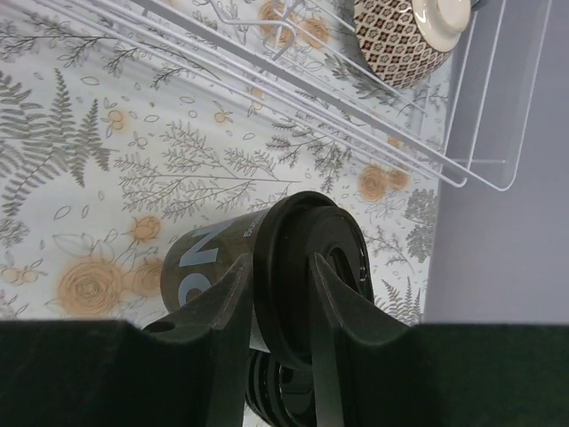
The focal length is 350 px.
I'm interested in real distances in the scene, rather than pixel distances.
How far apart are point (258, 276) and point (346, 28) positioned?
11.92 inches

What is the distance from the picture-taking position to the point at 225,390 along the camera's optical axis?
0.072 metres

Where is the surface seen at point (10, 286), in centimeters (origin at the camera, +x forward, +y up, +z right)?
(22.4, -4.4, -17.8)

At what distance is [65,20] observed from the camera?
0.752ft

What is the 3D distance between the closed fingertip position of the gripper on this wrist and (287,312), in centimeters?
2.1

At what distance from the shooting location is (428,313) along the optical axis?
1.549 feet

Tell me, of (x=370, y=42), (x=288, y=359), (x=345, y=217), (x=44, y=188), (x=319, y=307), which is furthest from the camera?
(x=370, y=42)

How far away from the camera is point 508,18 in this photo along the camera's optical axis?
1.397ft

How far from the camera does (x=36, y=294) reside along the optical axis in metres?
0.231

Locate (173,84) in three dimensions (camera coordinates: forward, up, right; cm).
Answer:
(26.7, 10.2, -8.5)

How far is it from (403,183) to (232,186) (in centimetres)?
21.0

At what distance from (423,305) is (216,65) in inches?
14.30

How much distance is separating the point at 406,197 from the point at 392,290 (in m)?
0.109

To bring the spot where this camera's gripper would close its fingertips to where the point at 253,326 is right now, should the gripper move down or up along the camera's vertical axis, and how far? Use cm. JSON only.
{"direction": "down", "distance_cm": 2.6}

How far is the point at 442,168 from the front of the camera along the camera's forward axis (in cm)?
43.8

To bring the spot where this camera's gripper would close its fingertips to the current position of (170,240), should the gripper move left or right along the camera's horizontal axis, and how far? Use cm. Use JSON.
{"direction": "left", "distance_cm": 8.8}

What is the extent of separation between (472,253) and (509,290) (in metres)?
0.059

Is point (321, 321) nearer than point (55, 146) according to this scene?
Yes

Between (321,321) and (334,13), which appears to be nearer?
(321,321)

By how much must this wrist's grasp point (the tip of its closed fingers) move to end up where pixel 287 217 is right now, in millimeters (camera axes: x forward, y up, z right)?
(7, 19, 3)

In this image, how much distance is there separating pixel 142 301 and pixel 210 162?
0.121 m

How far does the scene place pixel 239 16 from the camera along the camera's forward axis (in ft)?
0.950

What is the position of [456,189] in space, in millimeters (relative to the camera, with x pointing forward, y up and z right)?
(460, 38, 227)

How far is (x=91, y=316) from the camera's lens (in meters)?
0.248

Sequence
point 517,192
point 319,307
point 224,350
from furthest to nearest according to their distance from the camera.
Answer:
point 517,192, point 319,307, point 224,350

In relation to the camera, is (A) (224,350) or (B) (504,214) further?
(B) (504,214)

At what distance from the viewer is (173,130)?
10.60 inches
